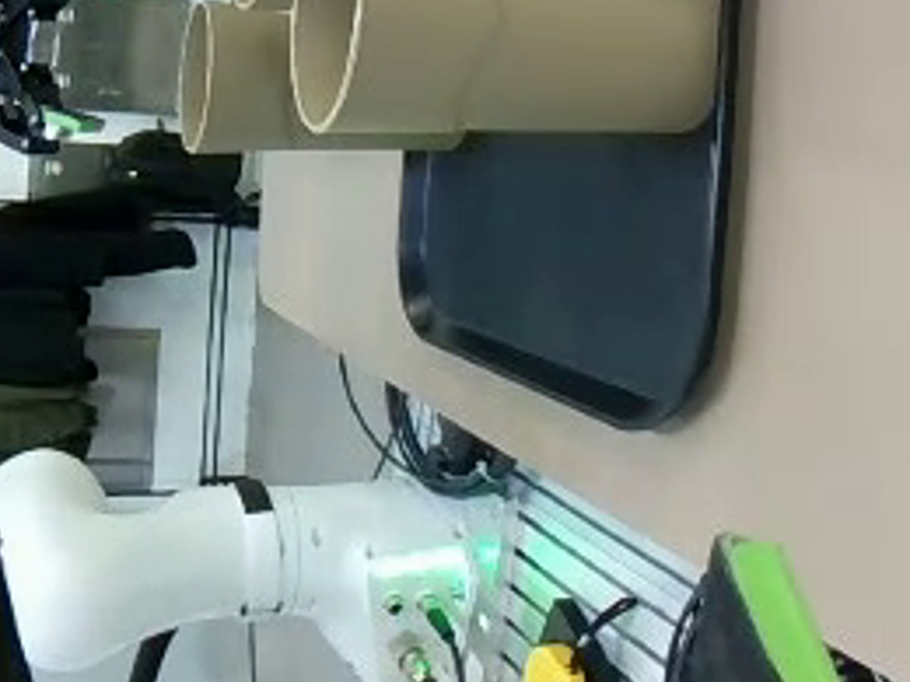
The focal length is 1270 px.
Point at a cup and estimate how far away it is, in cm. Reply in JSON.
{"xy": [439, 29], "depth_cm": 43.3}
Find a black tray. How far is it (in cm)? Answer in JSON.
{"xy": [554, 257], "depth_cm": 62.0}
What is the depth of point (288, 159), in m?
1.11
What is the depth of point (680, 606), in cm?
73.1
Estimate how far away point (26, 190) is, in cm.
409.9
